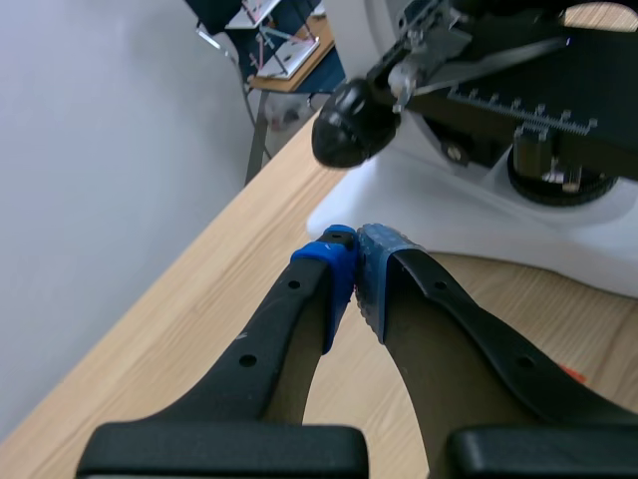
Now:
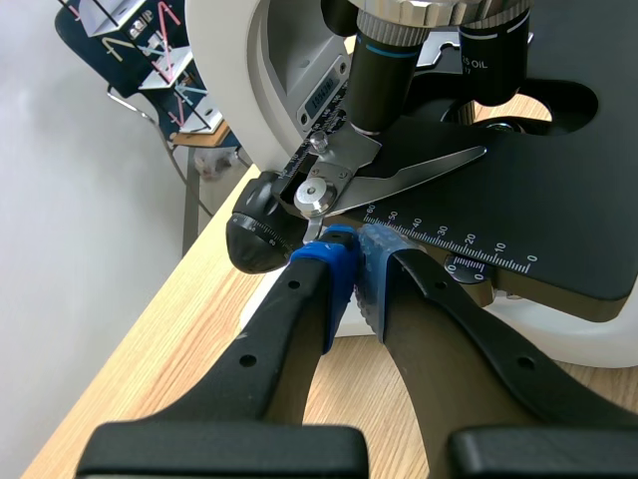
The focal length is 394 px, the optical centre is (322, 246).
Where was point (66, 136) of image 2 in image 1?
[153, 67]
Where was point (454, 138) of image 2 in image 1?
[544, 32]
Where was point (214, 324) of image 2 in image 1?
[278, 233]
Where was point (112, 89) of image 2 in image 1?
[200, 25]
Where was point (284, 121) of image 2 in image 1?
[384, 24]
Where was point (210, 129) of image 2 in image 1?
[287, 74]
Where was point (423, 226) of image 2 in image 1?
[499, 98]
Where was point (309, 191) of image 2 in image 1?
[402, 70]
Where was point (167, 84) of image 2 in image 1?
[253, 24]
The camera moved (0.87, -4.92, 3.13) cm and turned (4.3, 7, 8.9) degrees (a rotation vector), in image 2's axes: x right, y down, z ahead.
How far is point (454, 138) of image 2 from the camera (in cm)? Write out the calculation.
In image 1: (544, 32)
Lens distortion: small
Without the rotation = (544, 32) rotated by (-4.3, -7, -8.9) degrees = (448, 54)
Parallax in y = 54 - 138 = -84 px
Pixels from centre = 54 - 246 = -192 px
Depth = (focal length × move down - pixels from centre × move ahead) / parallax = (394 × (-4.92) - (-192) × 3.13) / (-84) = (-1938.48 - (-600.96)) / (-84) = -1337.52 / (-84) = 15.9 cm
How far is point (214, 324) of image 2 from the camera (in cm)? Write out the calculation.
In image 1: (278, 233)
Lens distortion: small
Without the rotation = (278, 233) rotated by (-4.3, -7, -8.9) degrees = (229, 273)
Parallax in y = 273 - 324 = -51 px
Pixels from centre = 273 - 246 = 27 px
Depth = (focal length × move down - pixels from centre × move ahead) / parallax = (394 × (-4.92) - 27 × 3.13) / (-51) = (-1938.48 - 84.51) / (-51) = -2022.99 / (-51) = 39.7 cm
